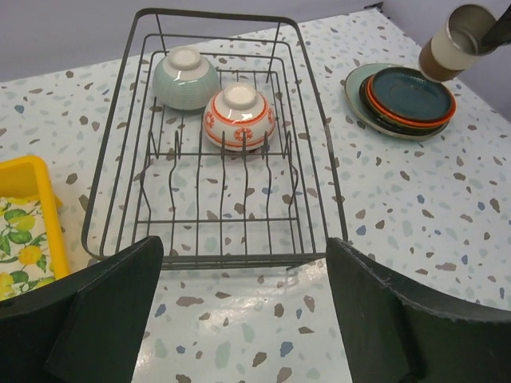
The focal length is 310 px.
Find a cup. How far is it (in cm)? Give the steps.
Position in the image: (455, 48)
Edge pixels: (444, 24), (471, 64)
Span in the image = √((471 - 444)² + (64 - 24)²) = 48 px
Physical span ≈ 6.6 cm
Depth = focal length × physical span / span in the image = 310 × 6.6 / 48 = 42.6 cm
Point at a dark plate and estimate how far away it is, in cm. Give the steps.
Position in the image: (416, 99)
Edge pixels: (374, 77), (450, 113)
Span in the image = √((450 - 374)² + (113 - 77)²) = 84 px
Physical span ≈ 14.0 cm
Depth = focal length × physical span / span in the image = 310 × 14.0 / 84 = 51.7 cm
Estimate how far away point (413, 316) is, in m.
0.067
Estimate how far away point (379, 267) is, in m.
0.103
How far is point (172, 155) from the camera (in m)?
0.469
